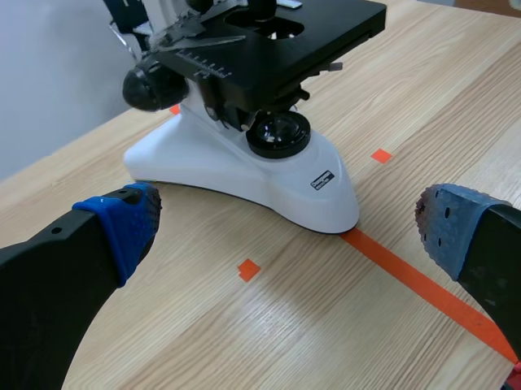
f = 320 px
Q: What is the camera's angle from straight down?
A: Roughly 41°
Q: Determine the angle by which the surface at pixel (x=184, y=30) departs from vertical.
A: Roughly 84°
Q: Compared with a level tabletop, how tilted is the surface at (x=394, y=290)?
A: Roughly 0°
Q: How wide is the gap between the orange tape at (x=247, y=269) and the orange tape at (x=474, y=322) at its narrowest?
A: Roughly 0.089 m
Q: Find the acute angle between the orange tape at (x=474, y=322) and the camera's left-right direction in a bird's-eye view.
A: Roughly 49°
